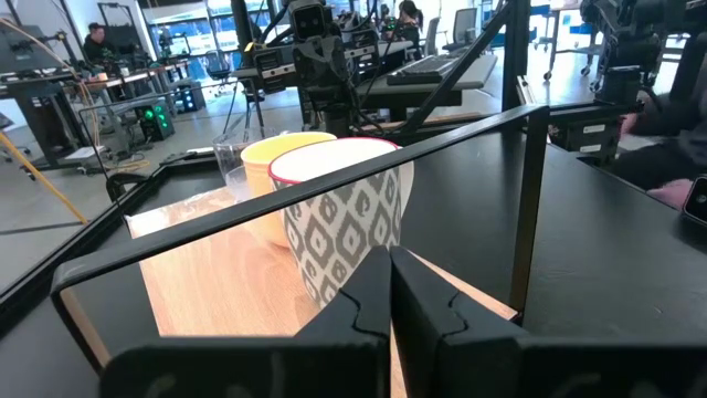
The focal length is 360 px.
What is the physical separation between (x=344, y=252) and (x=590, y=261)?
0.849ft

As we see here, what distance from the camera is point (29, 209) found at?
310.9 centimetres

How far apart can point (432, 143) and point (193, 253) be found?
287mm

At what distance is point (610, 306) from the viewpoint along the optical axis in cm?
28.2

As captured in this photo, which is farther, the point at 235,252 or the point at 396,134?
the point at 396,134

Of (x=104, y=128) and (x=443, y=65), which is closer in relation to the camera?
(x=443, y=65)

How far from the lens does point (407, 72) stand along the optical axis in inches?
40.49

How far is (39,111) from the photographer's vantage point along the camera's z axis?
12.222 ft

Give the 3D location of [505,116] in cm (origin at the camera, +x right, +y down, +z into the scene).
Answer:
(7.0, -4.0, 16.7)

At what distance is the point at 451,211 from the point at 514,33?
447 millimetres

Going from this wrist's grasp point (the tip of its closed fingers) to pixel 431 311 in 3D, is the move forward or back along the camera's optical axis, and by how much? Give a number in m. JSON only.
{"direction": "back", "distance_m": 0.043}

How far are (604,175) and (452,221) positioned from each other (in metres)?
0.25

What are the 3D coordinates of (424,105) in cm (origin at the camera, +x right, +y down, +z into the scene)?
(15.2, -21.5, 79.4)

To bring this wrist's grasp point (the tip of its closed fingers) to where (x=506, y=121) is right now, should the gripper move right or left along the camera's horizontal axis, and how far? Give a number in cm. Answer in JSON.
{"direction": "right", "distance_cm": 5.8}

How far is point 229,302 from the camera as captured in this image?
27.3 centimetres

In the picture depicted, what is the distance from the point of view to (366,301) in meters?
0.07

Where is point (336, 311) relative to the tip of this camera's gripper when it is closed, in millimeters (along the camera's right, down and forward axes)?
(-14, 1, -43)

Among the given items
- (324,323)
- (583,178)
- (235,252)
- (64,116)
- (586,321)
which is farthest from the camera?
(64,116)

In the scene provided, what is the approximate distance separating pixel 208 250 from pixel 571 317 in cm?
32.4

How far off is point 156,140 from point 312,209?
16.899 feet

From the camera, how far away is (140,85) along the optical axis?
15.198 feet

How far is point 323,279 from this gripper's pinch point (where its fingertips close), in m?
0.13

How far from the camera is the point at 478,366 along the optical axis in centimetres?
4.6

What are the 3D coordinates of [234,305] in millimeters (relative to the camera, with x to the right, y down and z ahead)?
(-91, 77, 268)

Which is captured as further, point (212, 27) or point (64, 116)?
point (212, 27)

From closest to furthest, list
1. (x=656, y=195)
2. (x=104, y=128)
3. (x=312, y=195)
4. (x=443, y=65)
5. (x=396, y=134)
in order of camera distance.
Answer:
1. (x=312, y=195)
2. (x=656, y=195)
3. (x=396, y=134)
4. (x=443, y=65)
5. (x=104, y=128)

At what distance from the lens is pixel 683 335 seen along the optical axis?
0.25 metres
